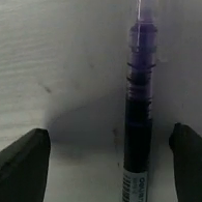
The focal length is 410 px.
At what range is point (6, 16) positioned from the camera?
0.461 feet

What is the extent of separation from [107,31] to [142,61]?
0.016 metres

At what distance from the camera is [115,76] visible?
0.476 ft

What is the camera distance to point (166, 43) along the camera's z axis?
139 millimetres

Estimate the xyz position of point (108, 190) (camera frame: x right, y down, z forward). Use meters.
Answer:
(0.003, 0.035, 0.163)

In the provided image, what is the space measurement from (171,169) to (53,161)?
45 millimetres

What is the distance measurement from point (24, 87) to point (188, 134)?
6.1 cm

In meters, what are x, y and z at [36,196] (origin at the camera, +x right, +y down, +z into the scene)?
(-0.019, 0.029, 0.127)

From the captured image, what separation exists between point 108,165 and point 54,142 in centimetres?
2.2

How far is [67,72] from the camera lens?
0.146 m

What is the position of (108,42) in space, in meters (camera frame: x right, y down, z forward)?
(0.003, -0.020, 0.141)

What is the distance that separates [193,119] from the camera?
0.487ft

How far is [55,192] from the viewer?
0.541 ft

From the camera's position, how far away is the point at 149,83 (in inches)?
5.53

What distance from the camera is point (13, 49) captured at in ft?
0.474

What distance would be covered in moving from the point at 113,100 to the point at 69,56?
0.073 ft

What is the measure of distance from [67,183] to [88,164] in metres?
0.012

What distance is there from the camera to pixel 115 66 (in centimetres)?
14.4
